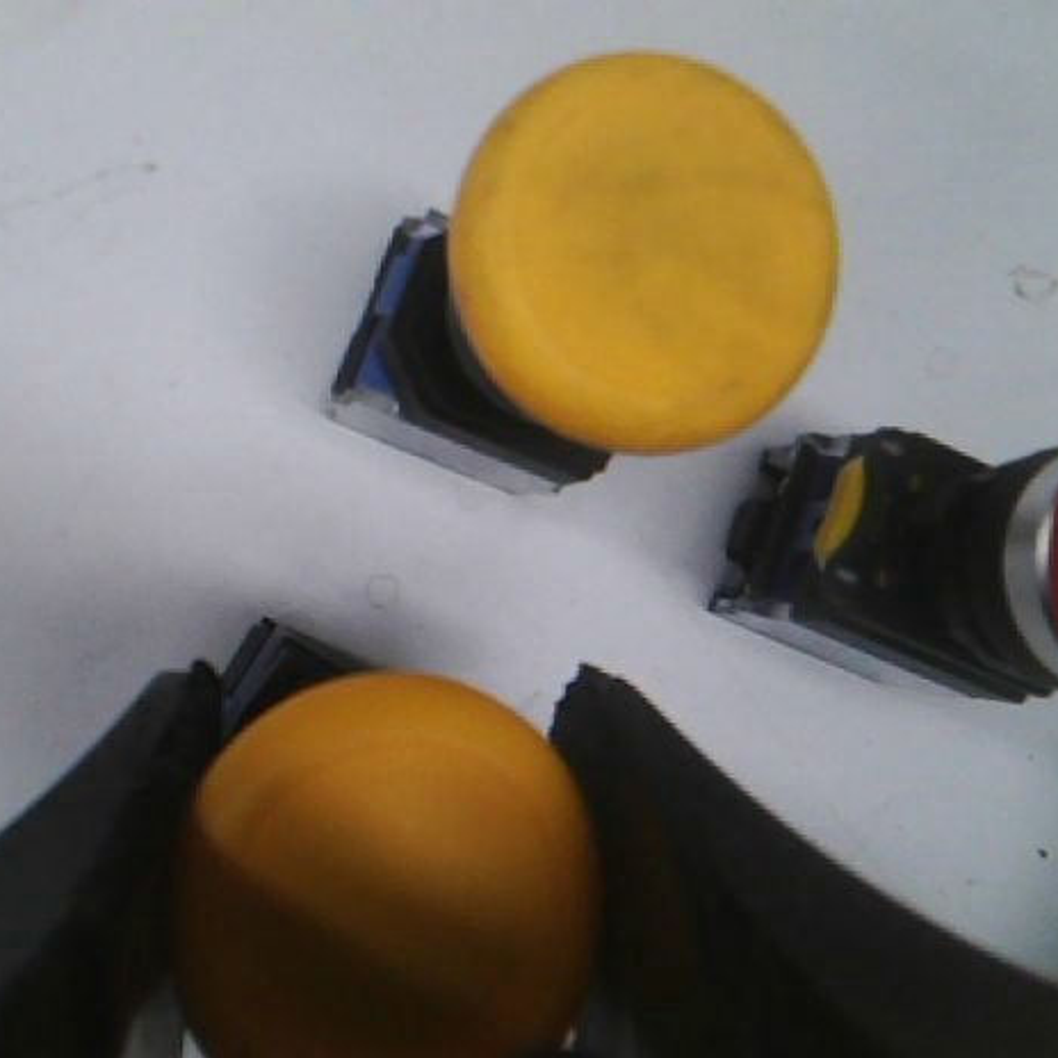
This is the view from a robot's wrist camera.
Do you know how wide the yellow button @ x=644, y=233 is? It measures about 3.7 centimetres.
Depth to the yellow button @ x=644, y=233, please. Estimated at 10.4 centimetres.
